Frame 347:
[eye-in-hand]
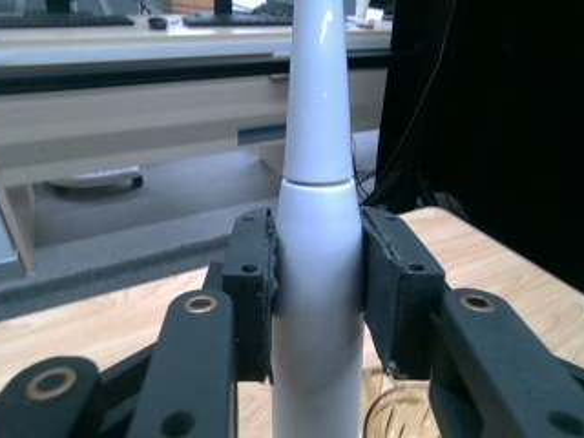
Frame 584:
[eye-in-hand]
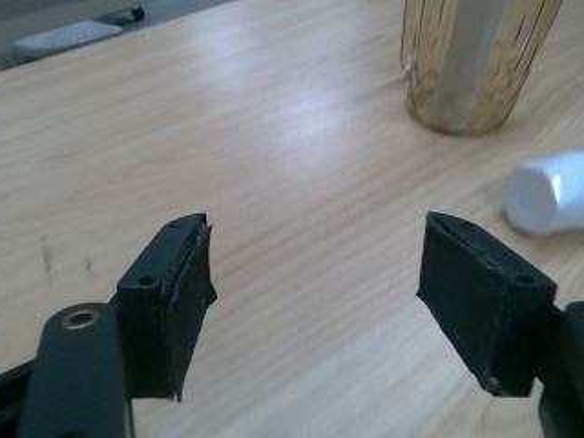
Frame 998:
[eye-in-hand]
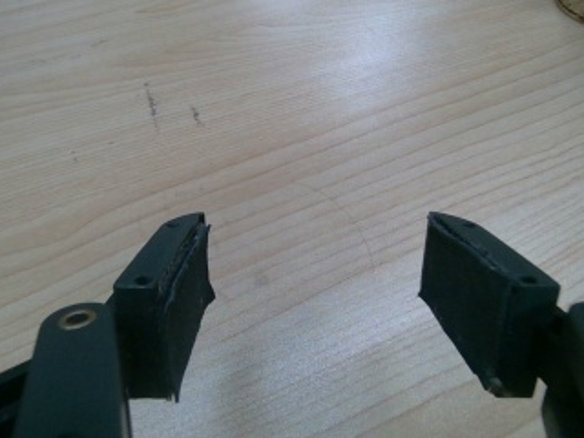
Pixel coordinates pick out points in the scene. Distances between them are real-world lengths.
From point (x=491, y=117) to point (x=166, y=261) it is 18.5 cm.
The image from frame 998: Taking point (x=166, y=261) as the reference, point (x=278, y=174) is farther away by 10.6 cm.
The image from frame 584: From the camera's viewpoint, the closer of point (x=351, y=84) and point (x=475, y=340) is point (x=475, y=340).
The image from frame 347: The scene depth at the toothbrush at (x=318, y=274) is 9.0 cm.
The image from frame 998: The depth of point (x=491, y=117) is 20.1 cm.
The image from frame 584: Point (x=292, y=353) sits 17.7 cm from the camera.
